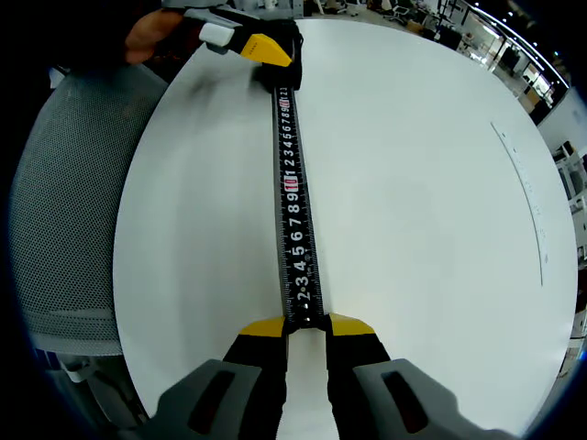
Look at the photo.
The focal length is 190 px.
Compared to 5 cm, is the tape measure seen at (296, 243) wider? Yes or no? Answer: No
